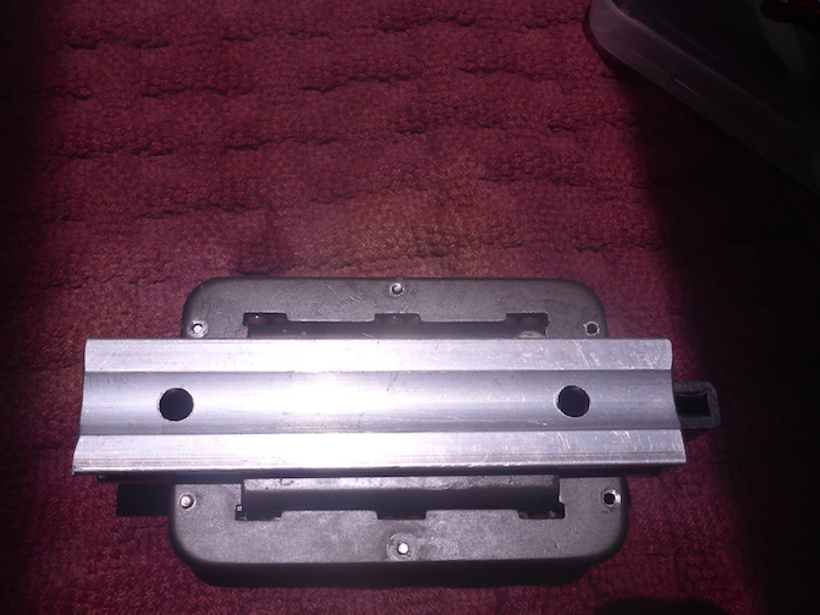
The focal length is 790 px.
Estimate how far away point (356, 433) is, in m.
0.256
